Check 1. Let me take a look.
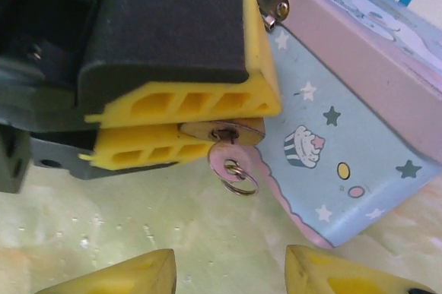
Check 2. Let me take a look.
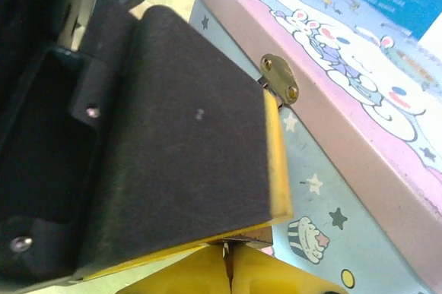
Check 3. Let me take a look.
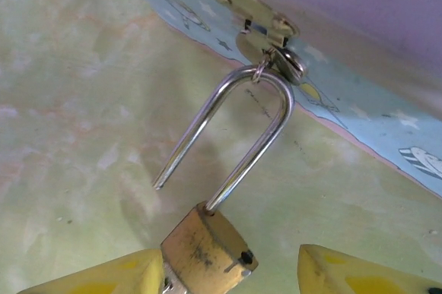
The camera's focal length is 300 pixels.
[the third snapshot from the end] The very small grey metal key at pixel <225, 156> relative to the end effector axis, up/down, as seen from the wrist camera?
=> 2.6 cm up
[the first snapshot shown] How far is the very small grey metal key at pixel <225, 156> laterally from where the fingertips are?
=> 0.2 cm to the left
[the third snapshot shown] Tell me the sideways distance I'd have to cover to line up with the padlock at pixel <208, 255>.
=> 0.8 cm to the left
